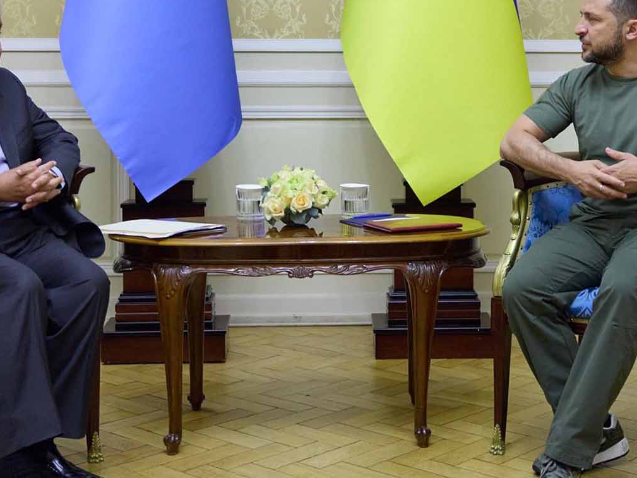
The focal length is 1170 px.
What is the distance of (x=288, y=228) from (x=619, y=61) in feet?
3.04

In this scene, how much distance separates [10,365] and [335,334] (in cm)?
219

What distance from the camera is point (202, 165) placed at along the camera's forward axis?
429 cm

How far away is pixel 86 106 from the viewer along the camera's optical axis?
387 cm

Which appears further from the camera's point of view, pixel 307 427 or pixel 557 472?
pixel 307 427

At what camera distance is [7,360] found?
2439mm

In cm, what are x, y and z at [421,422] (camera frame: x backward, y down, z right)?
(-296, 46, 26)

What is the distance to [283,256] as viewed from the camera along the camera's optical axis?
9.30 ft

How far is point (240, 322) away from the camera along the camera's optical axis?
15.4 feet

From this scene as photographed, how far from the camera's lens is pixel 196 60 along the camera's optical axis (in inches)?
155

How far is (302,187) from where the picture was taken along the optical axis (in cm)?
303

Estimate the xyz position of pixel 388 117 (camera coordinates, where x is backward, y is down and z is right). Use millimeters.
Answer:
(-3974, -412, 238)

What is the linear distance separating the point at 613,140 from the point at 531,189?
0.85ft

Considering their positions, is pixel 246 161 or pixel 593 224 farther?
pixel 246 161

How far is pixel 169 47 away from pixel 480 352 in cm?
148

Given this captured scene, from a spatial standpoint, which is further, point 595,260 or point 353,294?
point 353,294

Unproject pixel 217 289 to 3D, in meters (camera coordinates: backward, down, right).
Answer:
(-4.68, 0.20, -0.41)

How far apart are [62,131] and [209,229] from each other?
0.46m

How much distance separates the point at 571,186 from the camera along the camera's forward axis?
119 inches

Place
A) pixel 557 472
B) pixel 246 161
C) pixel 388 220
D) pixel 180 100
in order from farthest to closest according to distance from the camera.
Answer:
pixel 246 161, pixel 180 100, pixel 388 220, pixel 557 472

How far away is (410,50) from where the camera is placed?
12.9ft

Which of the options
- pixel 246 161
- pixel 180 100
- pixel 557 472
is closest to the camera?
pixel 557 472

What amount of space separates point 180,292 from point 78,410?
1.32 ft
